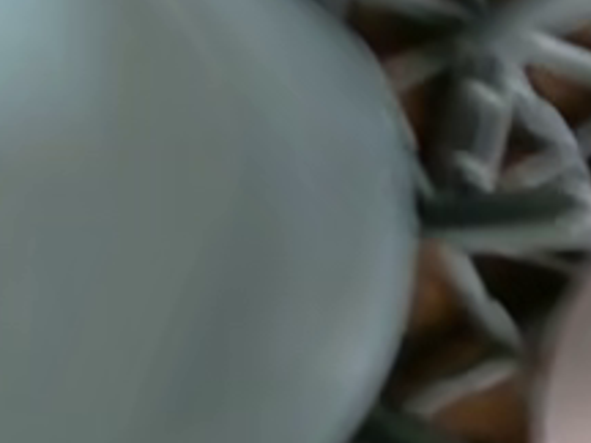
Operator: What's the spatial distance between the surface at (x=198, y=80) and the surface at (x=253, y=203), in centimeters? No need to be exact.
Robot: About 2 cm apart.
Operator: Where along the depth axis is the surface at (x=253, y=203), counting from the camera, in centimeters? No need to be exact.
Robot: I'd say 14 cm.
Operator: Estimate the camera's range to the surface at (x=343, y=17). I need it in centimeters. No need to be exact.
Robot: Close to 22 cm.
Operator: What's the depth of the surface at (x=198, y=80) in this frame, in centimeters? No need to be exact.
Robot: Estimated at 13 cm.
